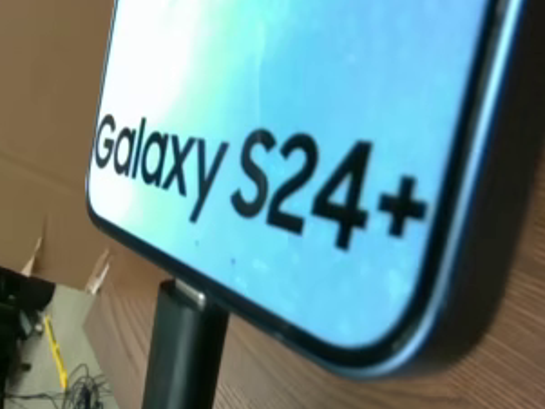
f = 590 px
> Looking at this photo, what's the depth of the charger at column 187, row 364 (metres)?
0.075 metres from the camera.
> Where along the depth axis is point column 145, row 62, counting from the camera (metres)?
Roughly 0.085 metres from the viewpoint.
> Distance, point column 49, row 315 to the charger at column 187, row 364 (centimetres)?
approx 351.0 centimetres
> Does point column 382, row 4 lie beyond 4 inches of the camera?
no
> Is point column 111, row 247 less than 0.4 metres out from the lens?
no
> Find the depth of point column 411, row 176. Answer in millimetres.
Somewhere near 45 millimetres.
